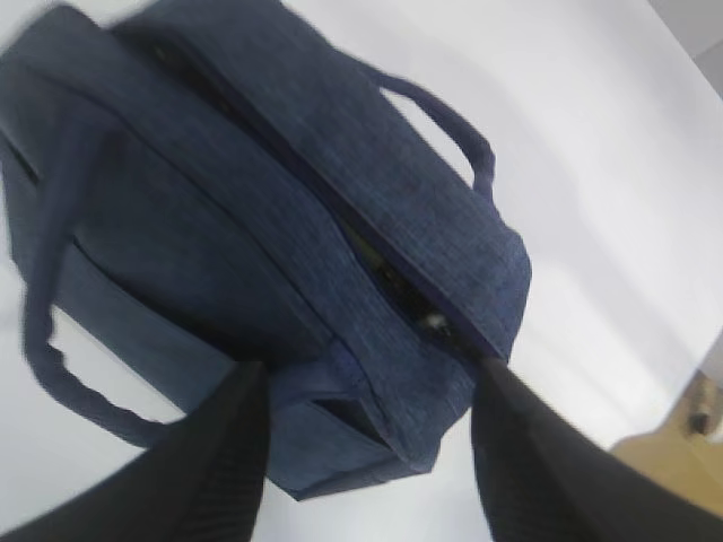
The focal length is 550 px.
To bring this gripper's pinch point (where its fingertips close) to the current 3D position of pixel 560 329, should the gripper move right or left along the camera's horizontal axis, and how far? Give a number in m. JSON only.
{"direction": "right", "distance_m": 0.161}

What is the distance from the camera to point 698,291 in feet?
1.867

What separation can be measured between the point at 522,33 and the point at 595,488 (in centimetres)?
47.8

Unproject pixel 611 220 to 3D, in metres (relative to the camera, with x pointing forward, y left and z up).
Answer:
(0.513, -0.229, 0.030)

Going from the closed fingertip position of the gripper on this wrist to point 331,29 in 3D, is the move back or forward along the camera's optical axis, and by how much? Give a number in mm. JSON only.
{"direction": "forward", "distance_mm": 258}

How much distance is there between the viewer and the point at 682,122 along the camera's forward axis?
1.966 feet

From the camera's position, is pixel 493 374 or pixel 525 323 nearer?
pixel 493 374

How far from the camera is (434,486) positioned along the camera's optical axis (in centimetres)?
37.3

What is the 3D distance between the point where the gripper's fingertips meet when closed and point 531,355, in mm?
346

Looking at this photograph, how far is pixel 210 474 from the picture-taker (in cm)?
7.7

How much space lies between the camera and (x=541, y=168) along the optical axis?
473 mm

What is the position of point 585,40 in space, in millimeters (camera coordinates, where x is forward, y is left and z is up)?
(530, -212, 201)

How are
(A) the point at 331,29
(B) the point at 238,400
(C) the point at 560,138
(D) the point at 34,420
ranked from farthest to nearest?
(C) the point at 560,138 → (A) the point at 331,29 → (D) the point at 34,420 → (B) the point at 238,400

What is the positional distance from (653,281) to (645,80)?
20.8 centimetres

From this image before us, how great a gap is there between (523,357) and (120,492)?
0.398 m

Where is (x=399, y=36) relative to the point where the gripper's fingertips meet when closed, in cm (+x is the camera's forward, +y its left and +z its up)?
(29.0, -2.5, 19.4)

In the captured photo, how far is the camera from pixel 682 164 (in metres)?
0.588

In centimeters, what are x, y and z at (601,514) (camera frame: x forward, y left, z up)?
(6.7, -2.9, -3.1)

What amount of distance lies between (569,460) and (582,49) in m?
0.527

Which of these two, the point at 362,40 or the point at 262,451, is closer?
the point at 262,451

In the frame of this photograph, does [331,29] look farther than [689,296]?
No

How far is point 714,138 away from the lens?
2.063 feet

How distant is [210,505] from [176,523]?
0.046 ft

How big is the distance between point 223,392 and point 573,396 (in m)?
0.415

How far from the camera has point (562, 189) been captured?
0.483m

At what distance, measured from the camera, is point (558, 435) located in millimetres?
88

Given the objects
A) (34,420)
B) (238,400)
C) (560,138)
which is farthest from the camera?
(560,138)
